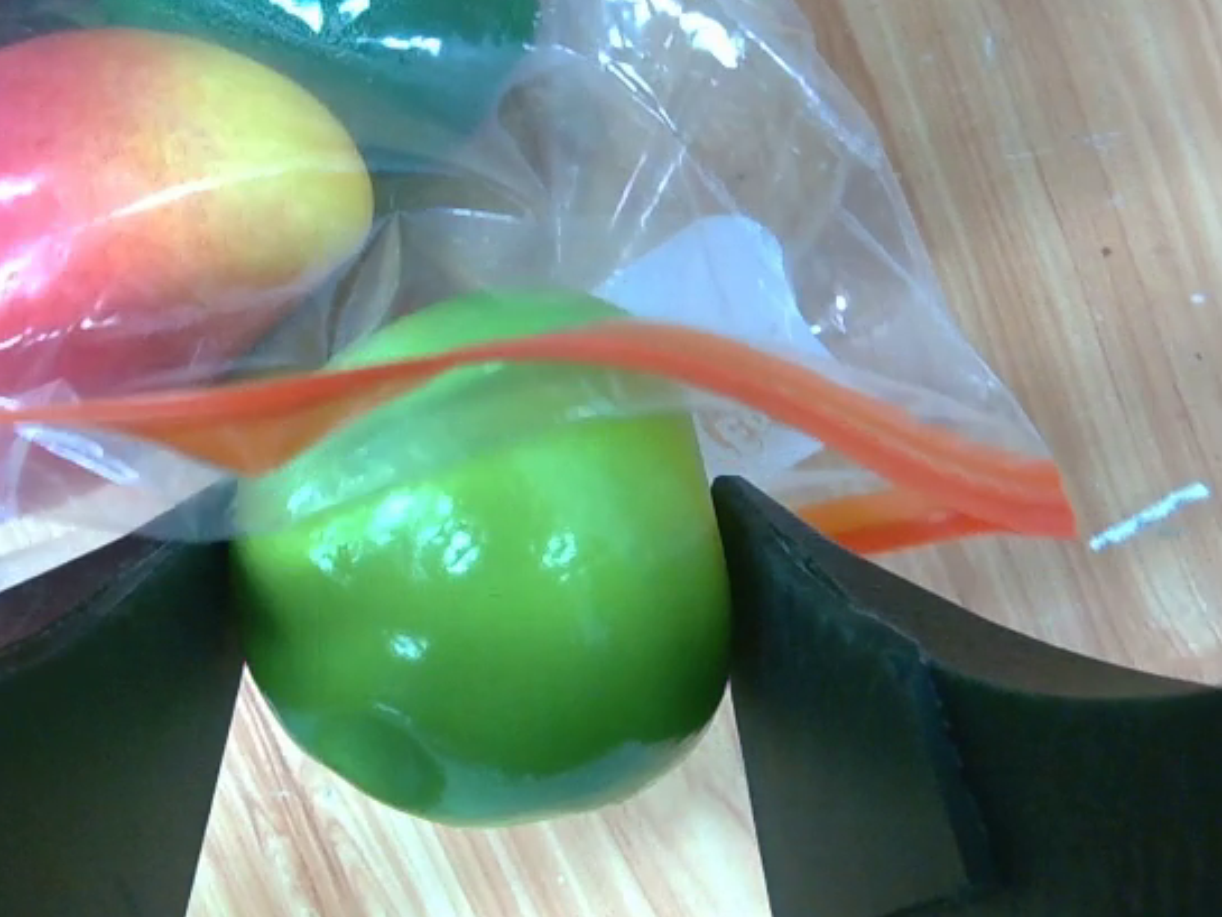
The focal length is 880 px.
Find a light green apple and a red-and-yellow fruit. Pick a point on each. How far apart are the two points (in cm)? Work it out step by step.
Light green apple: pixel (489, 615), depth ≈ 10.1 cm
Red-and-yellow fruit: pixel (86, 187), depth ≈ 12.5 cm
Gap in the image plane ≈ 8.1 cm
Depth gap = 12.5 - 10.1 = 2.4 cm
Straight-line distance = sqrt(gap in the image plane^2 + depth gap^2) = sqrt(8.1^2 + 2.4^2) = 8.4 cm
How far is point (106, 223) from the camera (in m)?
0.125
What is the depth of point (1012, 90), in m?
0.184
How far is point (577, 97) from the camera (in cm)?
19.1
